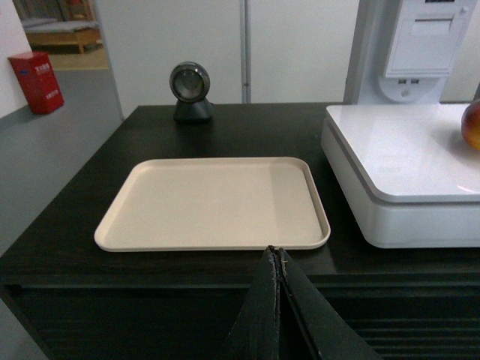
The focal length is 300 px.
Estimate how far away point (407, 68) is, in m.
0.550
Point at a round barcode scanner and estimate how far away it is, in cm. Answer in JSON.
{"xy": [189, 76], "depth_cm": 68.1}
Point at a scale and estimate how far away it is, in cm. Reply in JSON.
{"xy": [415, 209], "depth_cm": 32.7}
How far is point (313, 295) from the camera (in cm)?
7.7
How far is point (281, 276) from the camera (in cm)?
8.3
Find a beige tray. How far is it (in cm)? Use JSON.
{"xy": [229, 202], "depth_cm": 45.9}
